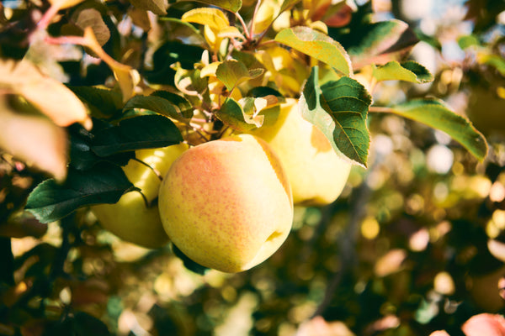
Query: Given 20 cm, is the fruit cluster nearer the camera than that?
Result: No
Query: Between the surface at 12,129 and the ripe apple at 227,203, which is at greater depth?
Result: The ripe apple at 227,203
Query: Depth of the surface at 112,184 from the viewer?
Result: 25.6 cm
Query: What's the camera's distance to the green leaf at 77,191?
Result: 25.0 cm
